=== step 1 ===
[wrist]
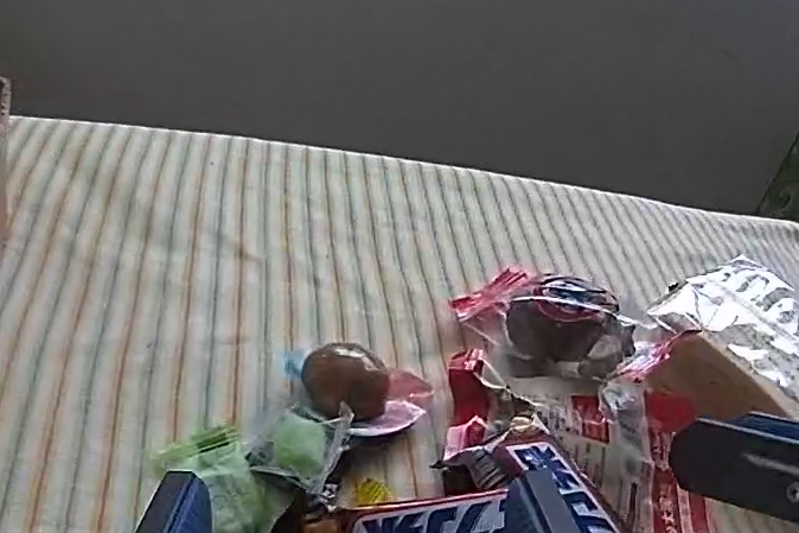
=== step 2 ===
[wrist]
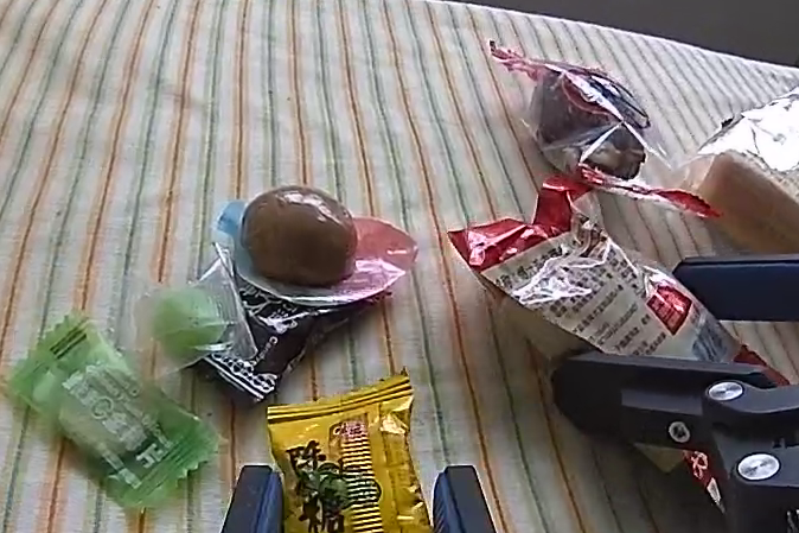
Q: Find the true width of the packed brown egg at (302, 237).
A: Around 2.7 centimeters, I'd say.
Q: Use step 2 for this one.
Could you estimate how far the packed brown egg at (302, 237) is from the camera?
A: It's 16.5 centimeters away.
